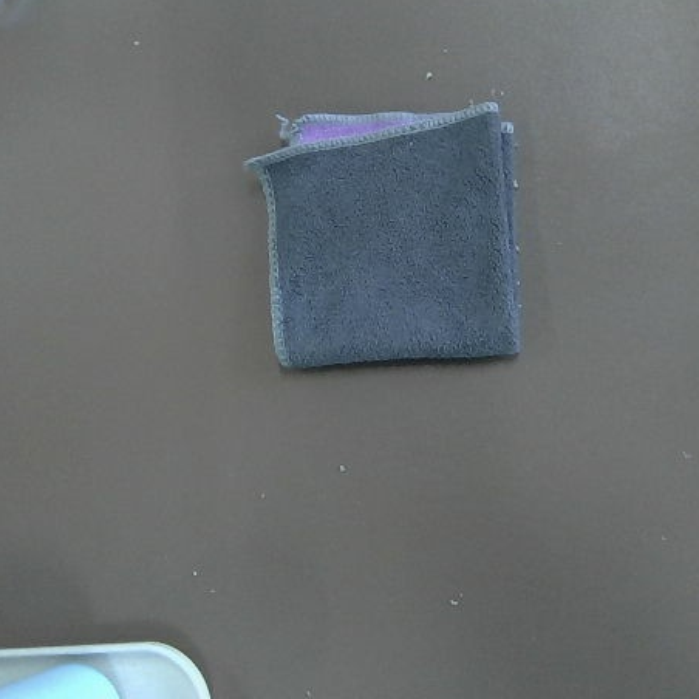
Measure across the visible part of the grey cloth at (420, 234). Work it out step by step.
Real size: about 12.5 cm
Opposite edges: (270, 244), (514, 228)
Apparent size = sqrt((514 - 270)^2 + (244 - 228)^2) = 245 px
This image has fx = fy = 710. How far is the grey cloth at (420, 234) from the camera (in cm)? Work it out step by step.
Distance = focal length * real size / apparent size = 710 * 12.5 / 245 = 36.2 cm
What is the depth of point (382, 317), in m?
0.36
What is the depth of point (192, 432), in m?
0.38
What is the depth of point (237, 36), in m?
0.40
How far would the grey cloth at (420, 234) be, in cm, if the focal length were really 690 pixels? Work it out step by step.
Distance = focal length * real size / apparent size = 690 * 12.5 / 245 = 35.2 cm
